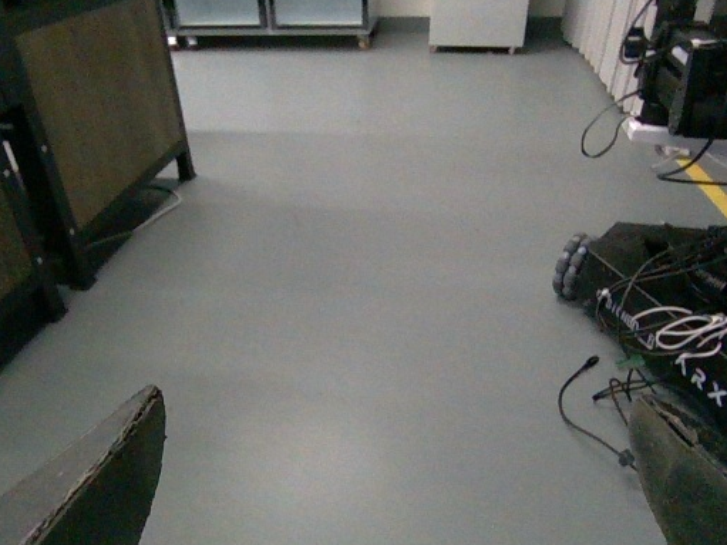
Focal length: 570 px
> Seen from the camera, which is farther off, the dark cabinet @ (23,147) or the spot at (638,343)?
The dark cabinet @ (23,147)
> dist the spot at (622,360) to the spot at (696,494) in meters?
1.041 m
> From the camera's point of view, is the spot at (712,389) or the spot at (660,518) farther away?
The spot at (712,389)
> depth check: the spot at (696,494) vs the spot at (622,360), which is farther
The spot at (622,360)
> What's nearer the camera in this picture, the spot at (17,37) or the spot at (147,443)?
The spot at (147,443)
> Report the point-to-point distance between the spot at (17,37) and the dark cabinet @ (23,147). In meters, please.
0.211 m
